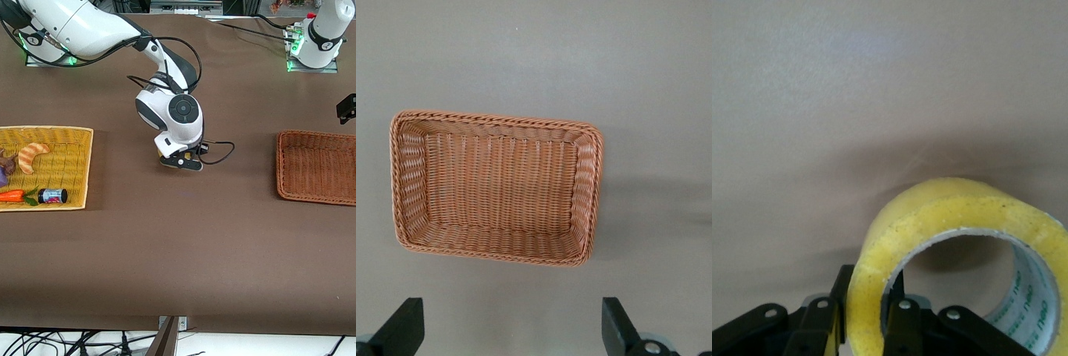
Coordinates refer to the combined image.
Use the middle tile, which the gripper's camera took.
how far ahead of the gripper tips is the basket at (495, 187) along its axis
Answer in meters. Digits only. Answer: 0.394
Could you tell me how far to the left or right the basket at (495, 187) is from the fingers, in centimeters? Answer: 5.8 to the left
